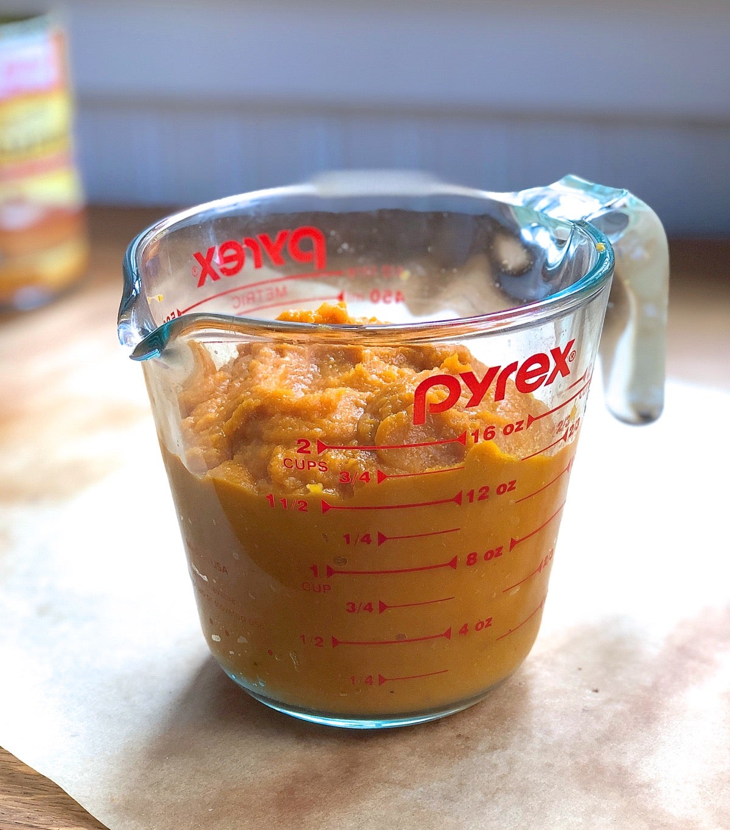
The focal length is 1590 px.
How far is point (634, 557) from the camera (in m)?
0.487
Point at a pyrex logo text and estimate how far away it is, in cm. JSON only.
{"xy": [479, 387], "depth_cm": 36.4}
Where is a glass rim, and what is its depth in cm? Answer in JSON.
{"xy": [340, 332], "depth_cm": 35.0}
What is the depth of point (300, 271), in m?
0.461
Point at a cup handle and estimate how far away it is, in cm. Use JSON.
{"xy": [627, 291], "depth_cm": 43.3}
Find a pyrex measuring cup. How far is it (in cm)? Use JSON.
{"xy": [385, 421], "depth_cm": 36.6}
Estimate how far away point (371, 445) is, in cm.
36.7
